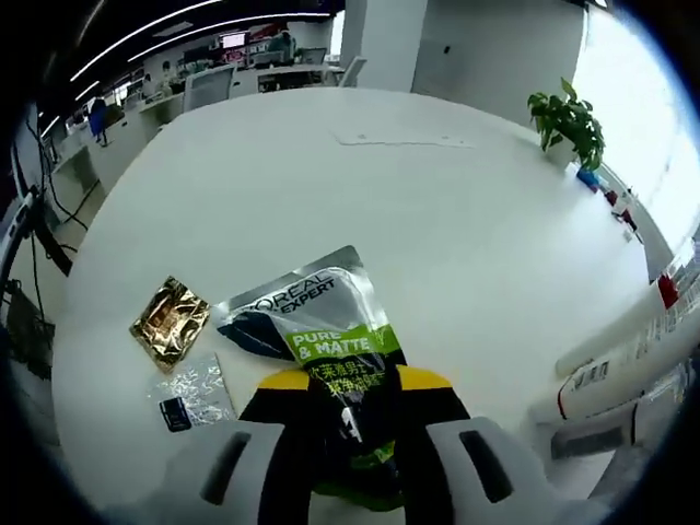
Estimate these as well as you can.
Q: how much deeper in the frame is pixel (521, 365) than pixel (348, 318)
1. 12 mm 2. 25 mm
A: 2.
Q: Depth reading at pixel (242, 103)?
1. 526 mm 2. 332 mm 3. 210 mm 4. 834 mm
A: 1.
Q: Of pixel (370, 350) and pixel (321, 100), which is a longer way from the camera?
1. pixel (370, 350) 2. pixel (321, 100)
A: 2.
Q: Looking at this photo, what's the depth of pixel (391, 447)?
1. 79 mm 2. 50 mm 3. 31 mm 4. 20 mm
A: 1.
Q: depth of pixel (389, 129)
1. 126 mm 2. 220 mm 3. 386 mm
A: 3.
